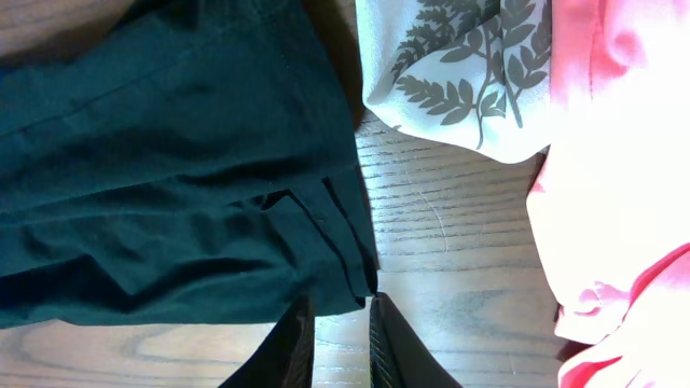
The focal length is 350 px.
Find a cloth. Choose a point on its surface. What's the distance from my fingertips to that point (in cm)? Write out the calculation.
Where the fingertips would meet: pixel (341, 320), depth: about 9.5 cm
Cloth: pixel (456, 53), depth: about 11.6 cm
Forward = object depth - fingertip depth = 11.6 - 9.5 = 2.1 cm
Right of the fingertips: about 3.8 cm
Down from the fingertips: about -8.1 cm
Total distance = sqrt(forward^2 + right^2 + down^2) = sqrt(2.1^2 + 3.8^2 + (-8.1)^2) = 9.2 cm
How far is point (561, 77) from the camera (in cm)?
10.9
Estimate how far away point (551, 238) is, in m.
0.163
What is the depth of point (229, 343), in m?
0.237
